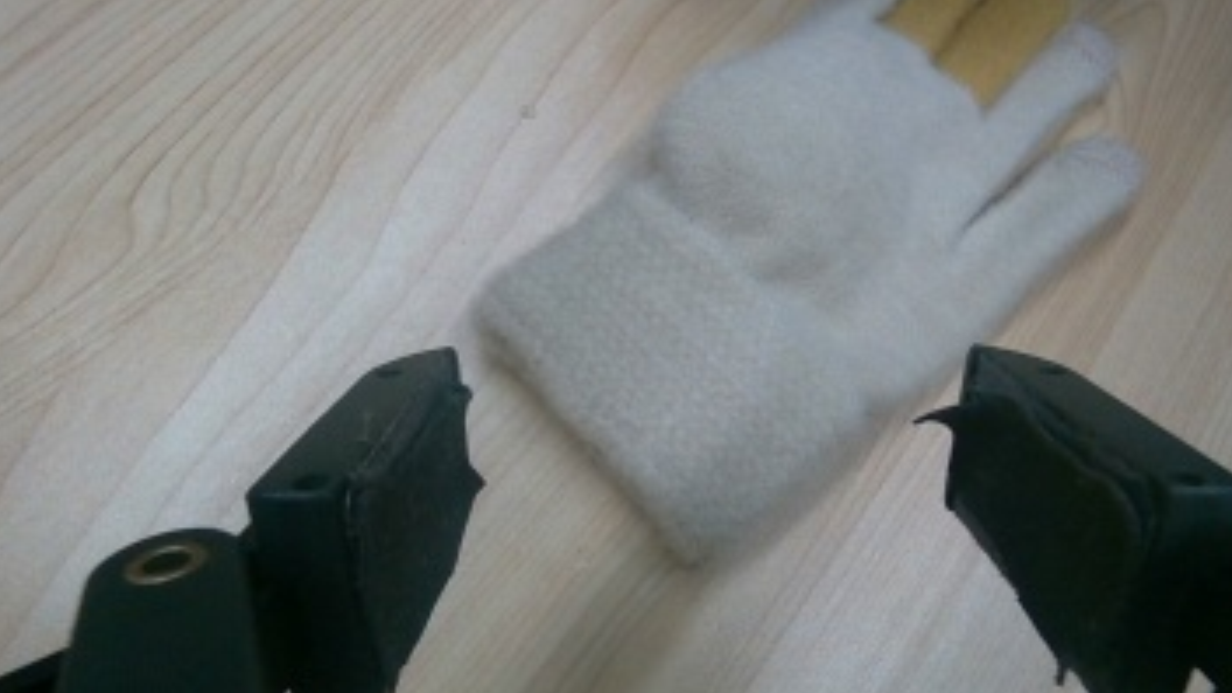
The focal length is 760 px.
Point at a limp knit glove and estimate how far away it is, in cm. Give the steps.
Pixel: (771, 285)
Opposite edges: (695, 83), (950, 362)
Size in pixels = √((950 - 695)² + (362 - 83)²) = 378 px
Real size ≈ 9.0 cm
Depth = focal length · real size / size in pixels = 760 · 9.0 / 378 = 18.1 cm
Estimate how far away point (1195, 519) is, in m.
0.069
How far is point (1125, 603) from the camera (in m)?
0.072
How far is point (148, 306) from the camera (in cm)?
16.3
